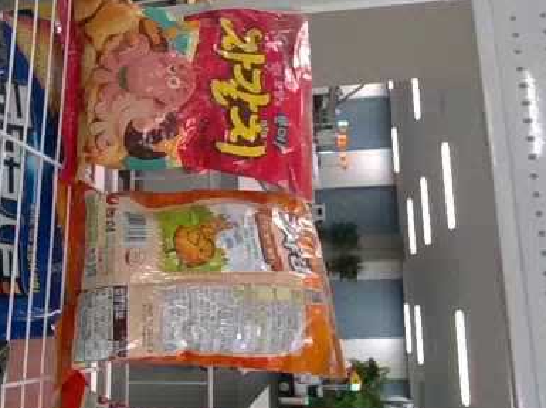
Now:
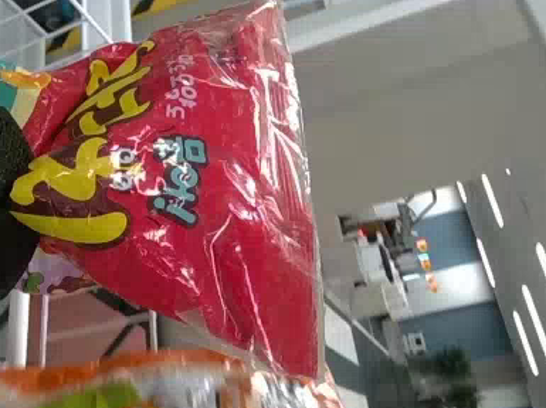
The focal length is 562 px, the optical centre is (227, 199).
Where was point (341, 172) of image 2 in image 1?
hidden
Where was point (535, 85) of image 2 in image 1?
hidden
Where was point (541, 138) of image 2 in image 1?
[471, 56]
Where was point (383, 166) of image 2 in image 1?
[332, 55]
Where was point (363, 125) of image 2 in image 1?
[324, 15]
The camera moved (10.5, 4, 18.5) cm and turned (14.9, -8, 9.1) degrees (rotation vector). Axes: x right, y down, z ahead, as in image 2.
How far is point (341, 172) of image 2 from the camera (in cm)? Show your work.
Match in image 1: hidden, so can't triangulate
Depth by eye ≈ 188.8 cm
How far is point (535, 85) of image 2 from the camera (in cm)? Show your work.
Match in image 1: hidden, so can't triangulate
Depth by eye ≈ 157.8 cm
